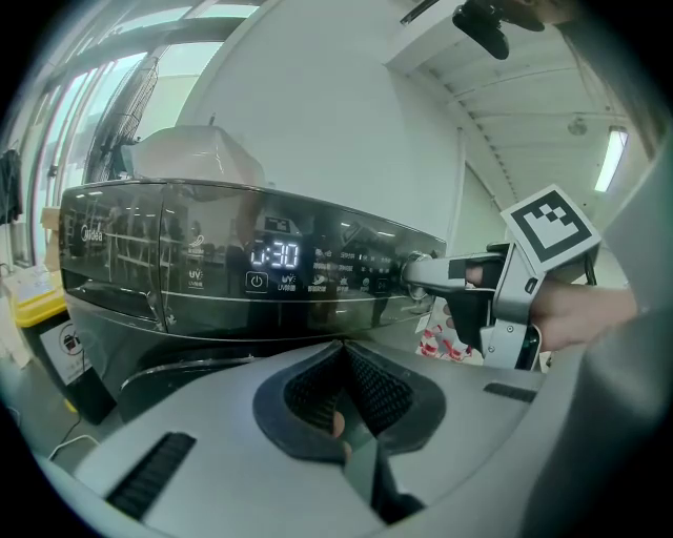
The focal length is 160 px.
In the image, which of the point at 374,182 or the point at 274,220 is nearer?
the point at 274,220

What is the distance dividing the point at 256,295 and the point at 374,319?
0.140 metres

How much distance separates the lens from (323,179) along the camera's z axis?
0.826 m

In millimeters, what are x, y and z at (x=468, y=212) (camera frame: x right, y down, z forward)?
(1857, -782, 1859)

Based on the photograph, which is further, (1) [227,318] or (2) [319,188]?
(2) [319,188]

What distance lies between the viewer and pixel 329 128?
0.749 metres

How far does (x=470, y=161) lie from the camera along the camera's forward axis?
1.602 metres

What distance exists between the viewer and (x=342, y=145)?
810mm

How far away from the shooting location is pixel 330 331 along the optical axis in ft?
0.532

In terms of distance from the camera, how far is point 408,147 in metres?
1.008

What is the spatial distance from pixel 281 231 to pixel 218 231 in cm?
4.9

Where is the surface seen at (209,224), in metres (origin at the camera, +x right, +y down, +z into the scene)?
(-0.096, -0.031, 0.096)

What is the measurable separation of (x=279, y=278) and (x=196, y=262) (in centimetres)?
6.7

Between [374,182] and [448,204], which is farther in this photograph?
[448,204]

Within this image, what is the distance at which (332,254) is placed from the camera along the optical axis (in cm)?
14.7

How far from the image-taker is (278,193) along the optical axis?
11.5 cm

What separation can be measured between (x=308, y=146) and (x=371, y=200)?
1.664ft

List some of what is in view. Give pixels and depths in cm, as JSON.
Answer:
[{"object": "lit display", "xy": [273, 253], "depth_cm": 12.2}]
